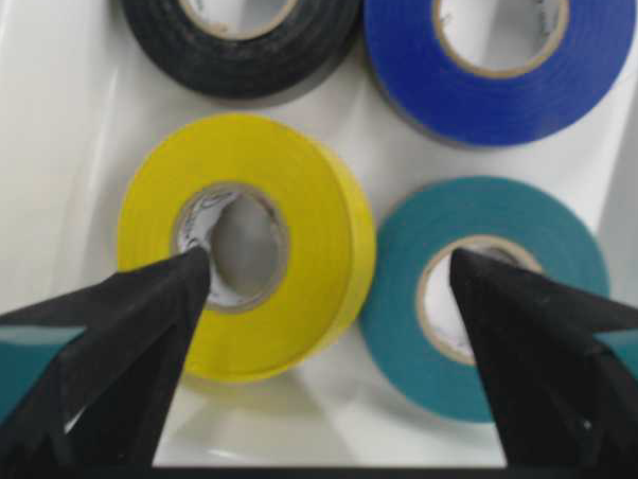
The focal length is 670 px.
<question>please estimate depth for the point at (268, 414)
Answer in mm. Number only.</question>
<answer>207</answer>
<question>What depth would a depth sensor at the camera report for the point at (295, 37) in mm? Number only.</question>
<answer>182</answer>
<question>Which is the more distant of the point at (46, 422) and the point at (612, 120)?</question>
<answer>point at (612, 120)</answer>
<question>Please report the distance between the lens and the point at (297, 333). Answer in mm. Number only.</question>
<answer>172</answer>
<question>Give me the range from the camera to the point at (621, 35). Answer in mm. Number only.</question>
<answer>181</answer>
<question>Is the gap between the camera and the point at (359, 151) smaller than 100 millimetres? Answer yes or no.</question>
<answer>no</answer>
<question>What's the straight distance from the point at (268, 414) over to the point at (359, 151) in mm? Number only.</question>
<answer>85</answer>
